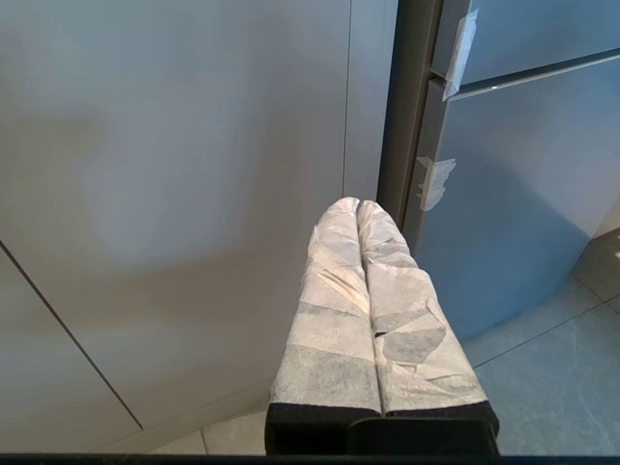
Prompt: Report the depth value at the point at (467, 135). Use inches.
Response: 23.1 in

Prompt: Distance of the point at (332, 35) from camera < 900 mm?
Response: Yep

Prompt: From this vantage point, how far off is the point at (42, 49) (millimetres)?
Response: 379 mm

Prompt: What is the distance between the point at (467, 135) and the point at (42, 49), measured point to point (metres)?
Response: 0.505 m

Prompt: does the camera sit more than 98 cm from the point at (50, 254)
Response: Nope

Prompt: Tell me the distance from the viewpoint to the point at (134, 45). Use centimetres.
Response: 40.9 cm

